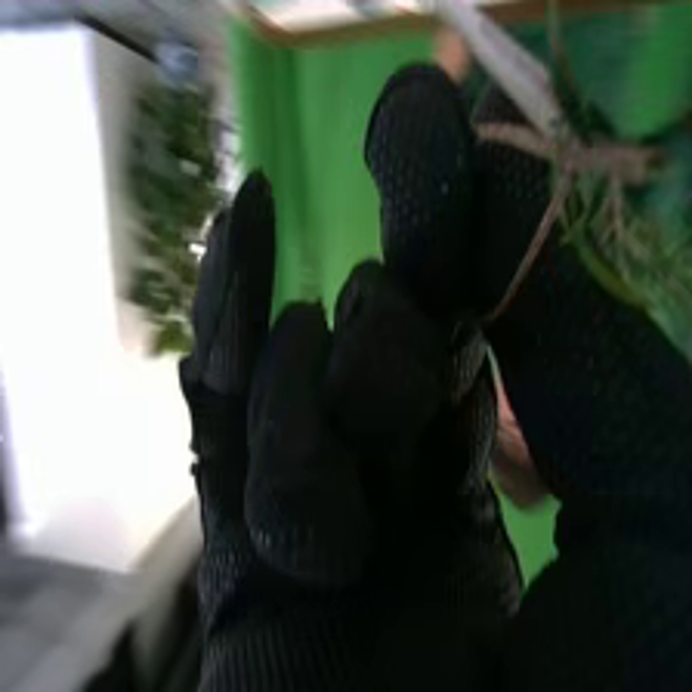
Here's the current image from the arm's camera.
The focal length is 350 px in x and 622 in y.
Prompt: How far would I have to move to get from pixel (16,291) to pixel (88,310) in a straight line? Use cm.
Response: approx. 48.7 centimeters

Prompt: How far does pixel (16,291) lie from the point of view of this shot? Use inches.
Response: approx. 99.8 inches

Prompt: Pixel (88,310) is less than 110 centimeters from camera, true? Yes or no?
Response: no

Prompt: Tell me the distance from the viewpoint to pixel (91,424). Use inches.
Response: approx. 105.8 inches

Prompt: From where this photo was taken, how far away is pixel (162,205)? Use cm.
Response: approx. 271.0 centimeters

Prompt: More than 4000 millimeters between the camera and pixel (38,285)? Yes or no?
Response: no

